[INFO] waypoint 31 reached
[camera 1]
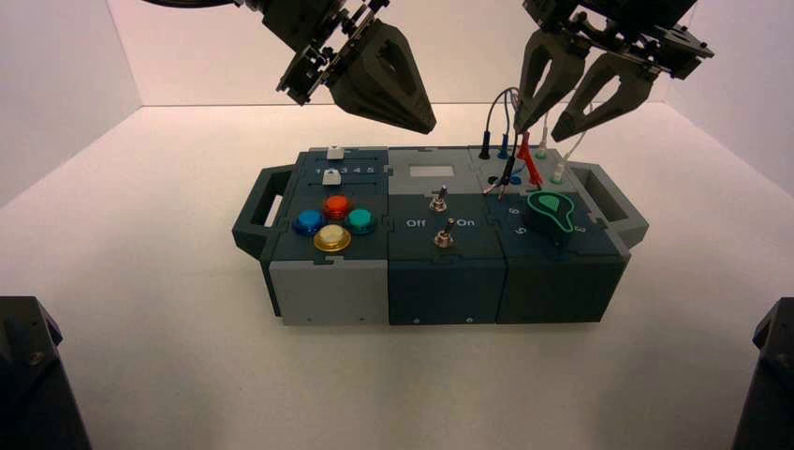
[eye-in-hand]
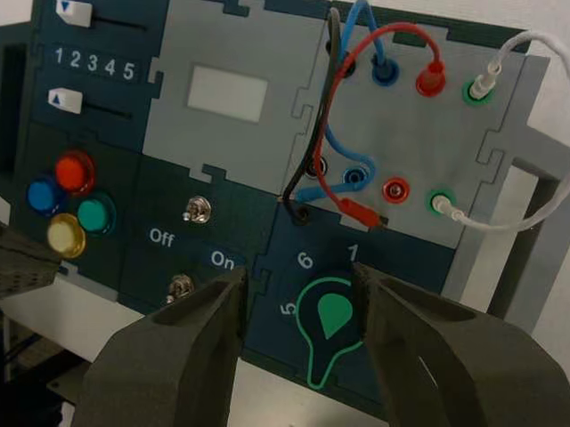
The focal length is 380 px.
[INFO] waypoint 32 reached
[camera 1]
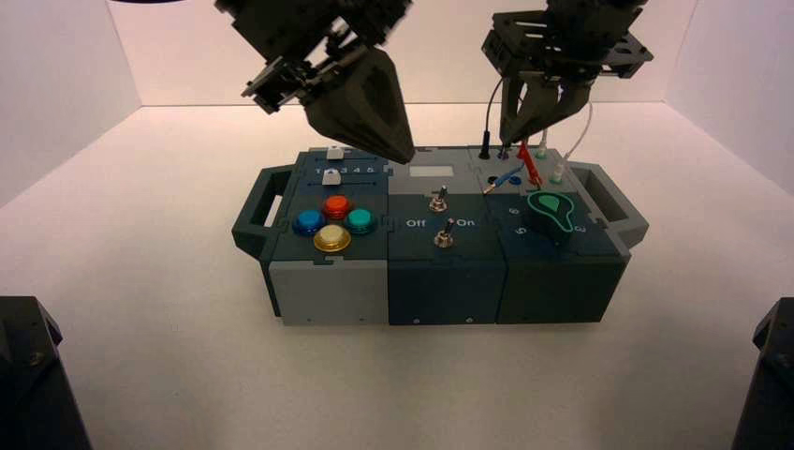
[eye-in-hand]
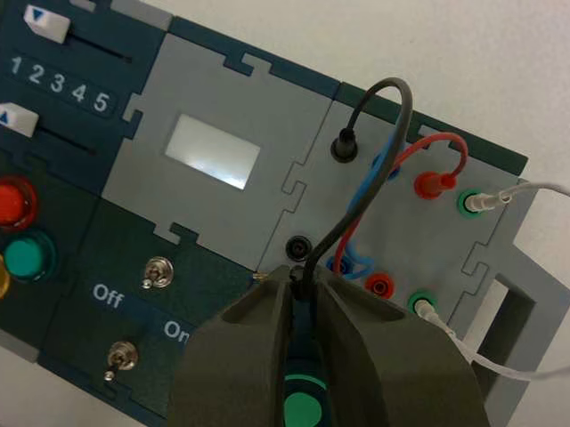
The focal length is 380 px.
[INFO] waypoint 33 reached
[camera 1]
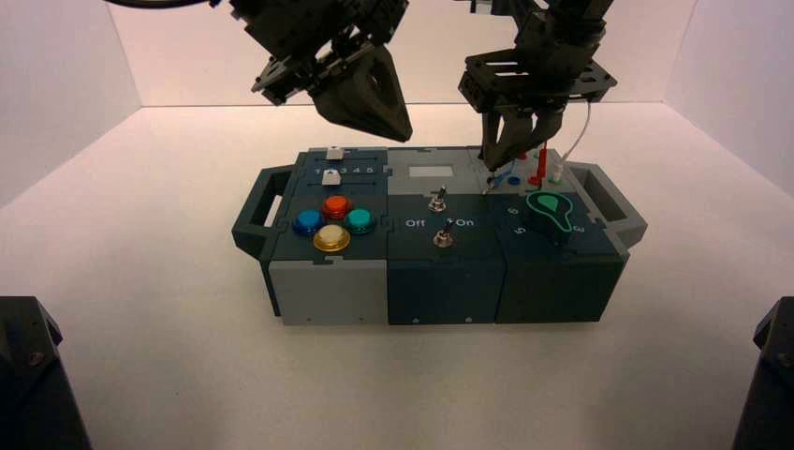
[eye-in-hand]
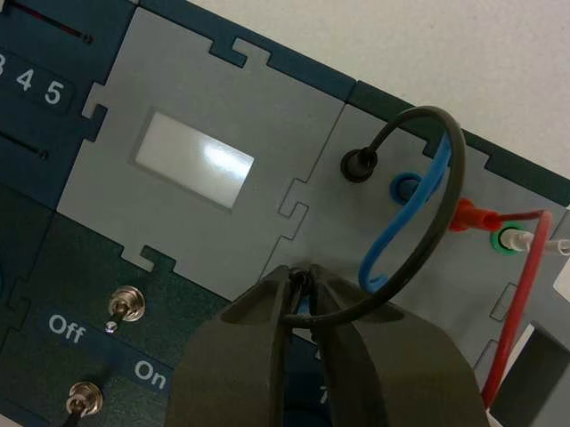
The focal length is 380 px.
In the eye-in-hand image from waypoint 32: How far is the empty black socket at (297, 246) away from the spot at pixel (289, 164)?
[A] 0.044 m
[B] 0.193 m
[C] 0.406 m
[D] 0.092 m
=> [A] 0.044 m
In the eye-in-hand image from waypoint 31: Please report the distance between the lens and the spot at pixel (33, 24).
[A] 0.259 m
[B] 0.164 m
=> [A] 0.259 m
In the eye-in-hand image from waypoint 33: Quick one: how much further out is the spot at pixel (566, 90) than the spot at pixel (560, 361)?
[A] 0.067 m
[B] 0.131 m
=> [A] 0.067 m
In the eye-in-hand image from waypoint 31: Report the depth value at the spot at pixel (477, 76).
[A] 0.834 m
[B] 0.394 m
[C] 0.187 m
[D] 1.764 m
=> [C] 0.187 m
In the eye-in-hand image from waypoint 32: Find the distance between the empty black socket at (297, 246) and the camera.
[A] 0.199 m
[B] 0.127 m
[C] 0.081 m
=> [A] 0.199 m
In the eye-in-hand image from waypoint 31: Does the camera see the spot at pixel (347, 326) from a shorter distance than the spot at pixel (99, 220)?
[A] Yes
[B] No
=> [A] Yes
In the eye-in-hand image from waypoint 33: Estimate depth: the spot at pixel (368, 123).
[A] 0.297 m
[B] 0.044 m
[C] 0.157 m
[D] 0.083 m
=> [C] 0.157 m
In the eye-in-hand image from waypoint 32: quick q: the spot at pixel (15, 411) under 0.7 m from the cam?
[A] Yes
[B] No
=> [A] Yes
